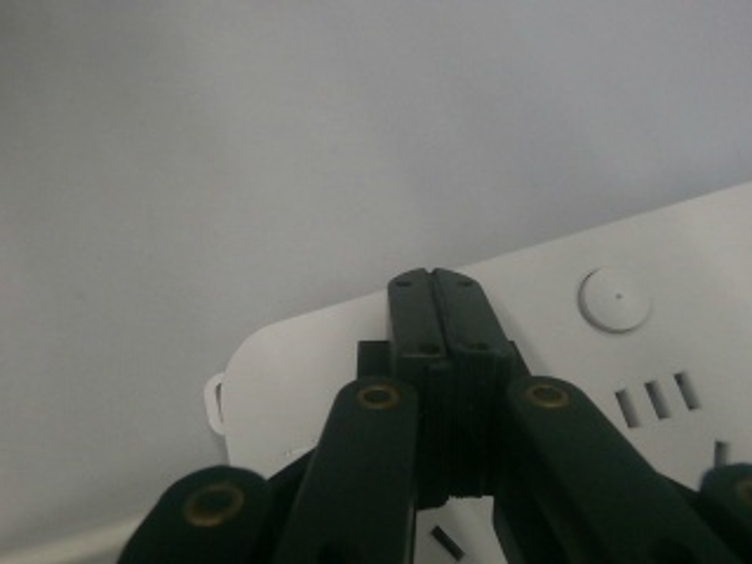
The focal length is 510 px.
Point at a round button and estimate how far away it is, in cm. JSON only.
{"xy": [614, 299], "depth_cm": 11.0}
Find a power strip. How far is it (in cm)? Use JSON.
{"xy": [694, 309], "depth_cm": 10.9}
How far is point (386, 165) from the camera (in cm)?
15.9
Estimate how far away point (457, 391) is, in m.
0.07
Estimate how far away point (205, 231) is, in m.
0.16
